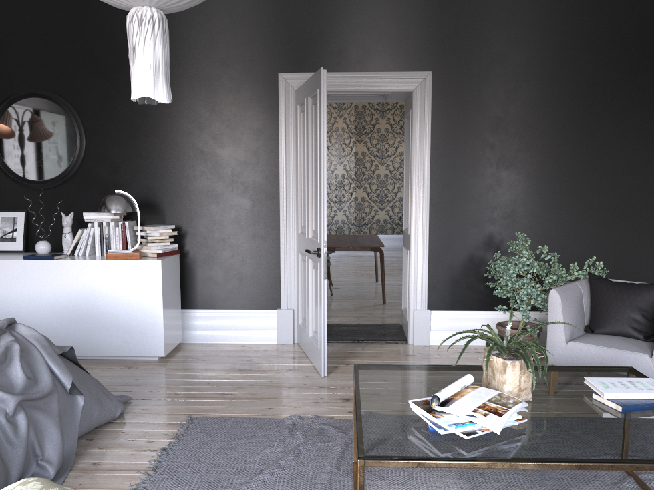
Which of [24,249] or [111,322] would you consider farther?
[24,249]

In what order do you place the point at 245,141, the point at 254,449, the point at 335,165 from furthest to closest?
the point at 335,165 > the point at 245,141 > the point at 254,449

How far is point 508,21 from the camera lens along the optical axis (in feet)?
17.6

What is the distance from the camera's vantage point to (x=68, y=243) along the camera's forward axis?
5.33 m

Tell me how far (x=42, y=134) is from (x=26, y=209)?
2.40ft

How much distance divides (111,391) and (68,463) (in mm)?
1203

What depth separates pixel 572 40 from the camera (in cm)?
535

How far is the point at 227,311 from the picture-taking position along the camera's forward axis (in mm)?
5681

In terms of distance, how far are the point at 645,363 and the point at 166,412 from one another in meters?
3.10

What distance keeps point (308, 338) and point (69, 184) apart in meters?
2.71

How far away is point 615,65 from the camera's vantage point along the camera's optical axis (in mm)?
5360

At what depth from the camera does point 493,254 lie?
5.55 meters

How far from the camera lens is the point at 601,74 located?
17.6ft

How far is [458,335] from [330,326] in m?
1.38

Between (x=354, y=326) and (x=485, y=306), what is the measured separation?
140 cm

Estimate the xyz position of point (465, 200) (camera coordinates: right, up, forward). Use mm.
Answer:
(1284, 411, 5518)

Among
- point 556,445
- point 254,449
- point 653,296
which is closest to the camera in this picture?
point 556,445

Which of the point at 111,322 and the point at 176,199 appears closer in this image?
the point at 111,322

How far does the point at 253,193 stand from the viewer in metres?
5.57

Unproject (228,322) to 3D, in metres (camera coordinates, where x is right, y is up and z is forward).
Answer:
(-0.95, -0.75, 5.68)

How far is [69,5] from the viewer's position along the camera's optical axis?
546 cm

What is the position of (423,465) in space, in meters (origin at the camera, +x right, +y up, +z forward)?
(0.33, -0.76, 2.03)
